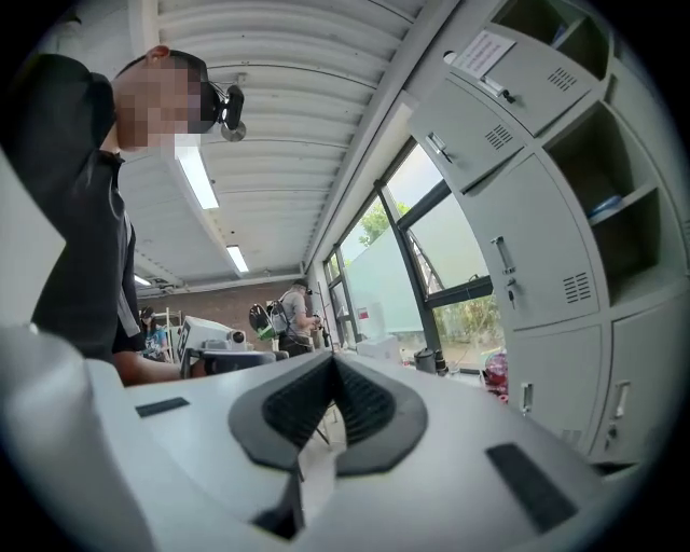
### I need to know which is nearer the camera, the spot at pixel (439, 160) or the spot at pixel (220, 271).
The spot at pixel (439, 160)

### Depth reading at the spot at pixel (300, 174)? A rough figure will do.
1.8 meters

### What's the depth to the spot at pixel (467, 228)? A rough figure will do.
1.1 meters

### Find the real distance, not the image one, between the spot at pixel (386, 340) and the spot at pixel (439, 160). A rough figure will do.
1.3 meters

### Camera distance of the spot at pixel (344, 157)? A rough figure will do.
1.7 meters

